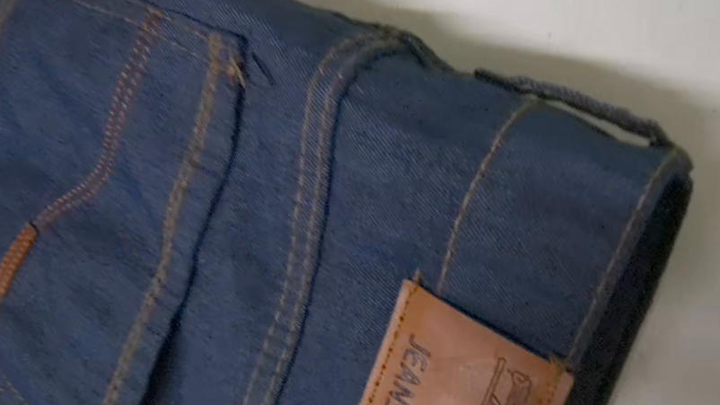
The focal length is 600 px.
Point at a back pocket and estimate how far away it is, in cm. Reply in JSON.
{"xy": [106, 98], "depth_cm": 21.2}
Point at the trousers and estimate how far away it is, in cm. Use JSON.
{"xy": [111, 180], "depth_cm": 21.5}
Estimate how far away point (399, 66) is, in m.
0.17
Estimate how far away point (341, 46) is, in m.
0.17
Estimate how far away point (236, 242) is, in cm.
19.4
